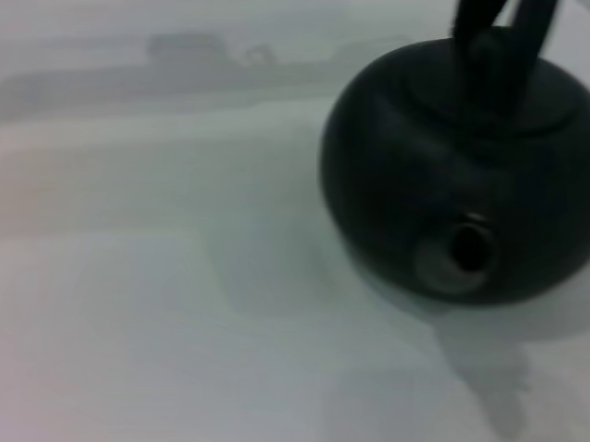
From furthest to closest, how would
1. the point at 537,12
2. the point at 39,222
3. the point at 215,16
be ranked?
the point at 215,16 > the point at 39,222 > the point at 537,12

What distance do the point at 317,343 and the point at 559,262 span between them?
0.103 meters

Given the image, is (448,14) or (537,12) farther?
(448,14)

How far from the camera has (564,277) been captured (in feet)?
0.879

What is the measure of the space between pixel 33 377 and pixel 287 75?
25.9 centimetres

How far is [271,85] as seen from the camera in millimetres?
431

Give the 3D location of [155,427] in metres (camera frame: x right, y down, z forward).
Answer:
(-0.051, 0.076, 0.246)

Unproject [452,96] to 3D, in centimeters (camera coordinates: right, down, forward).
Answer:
(6.2, -5.0, 26.0)

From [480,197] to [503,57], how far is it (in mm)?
50

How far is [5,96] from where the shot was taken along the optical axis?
0.408 meters

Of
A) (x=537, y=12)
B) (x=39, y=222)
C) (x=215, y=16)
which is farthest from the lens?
(x=215, y=16)

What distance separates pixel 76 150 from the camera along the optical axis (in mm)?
370

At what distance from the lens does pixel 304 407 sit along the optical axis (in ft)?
0.831

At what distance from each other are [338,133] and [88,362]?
0.457ft

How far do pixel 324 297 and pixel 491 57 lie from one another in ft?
0.407

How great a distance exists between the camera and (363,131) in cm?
27.3

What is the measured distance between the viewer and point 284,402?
255 millimetres

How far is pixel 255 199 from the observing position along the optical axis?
1.131ft

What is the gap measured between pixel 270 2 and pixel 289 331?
1.082 feet

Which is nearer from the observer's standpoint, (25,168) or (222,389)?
(222,389)

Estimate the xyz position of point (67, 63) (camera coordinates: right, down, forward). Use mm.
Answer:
(-147, -103, 440)

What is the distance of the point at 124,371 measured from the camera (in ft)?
0.864

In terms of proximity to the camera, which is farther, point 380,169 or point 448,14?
point 448,14
